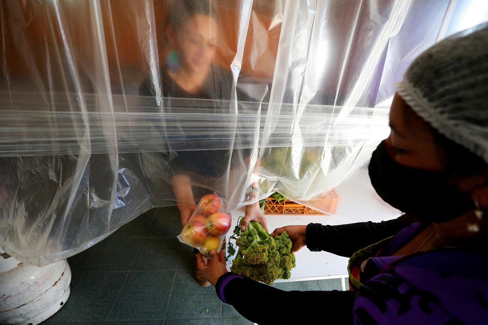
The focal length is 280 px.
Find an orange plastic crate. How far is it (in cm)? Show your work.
Position in the image: (300, 208)
Endpoints: (264, 209), (336, 202)
Size in the image = √((336 − 264)² + (209 − 202)²) = 72 px
Real size ≈ 33.3 cm
Depth = focal length × real size ÷ size in the image = 280 × 33.3 ÷ 72 = 129.5 cm
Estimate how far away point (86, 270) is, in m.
1.553
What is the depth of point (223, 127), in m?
0.790
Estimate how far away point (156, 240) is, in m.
1.797
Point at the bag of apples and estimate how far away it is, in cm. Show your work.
Position in the image: (206, 226)
Endpoints: (198, 250), (217, 196)
Size in the image = √((217 − 198)² + (250 − 196)²) = 57 px
Real size ≈ 19.2 cm
Depth = focal length × real size ÷ size in the image = 280 × 19.2 ÷ 57 = 94.3 cm
